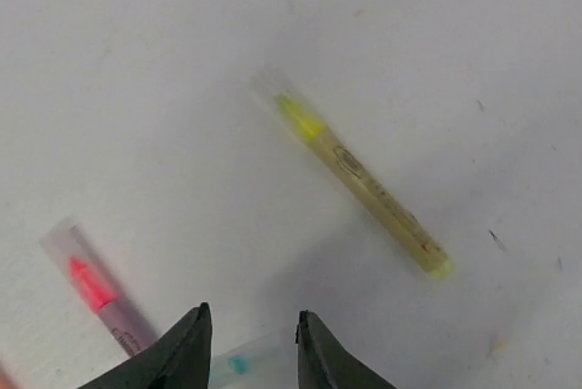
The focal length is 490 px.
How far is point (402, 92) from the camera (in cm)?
21.9
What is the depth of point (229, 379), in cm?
20.5
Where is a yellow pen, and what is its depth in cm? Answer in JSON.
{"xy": [308, 126], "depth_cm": 21.7}
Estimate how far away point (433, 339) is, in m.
0.207
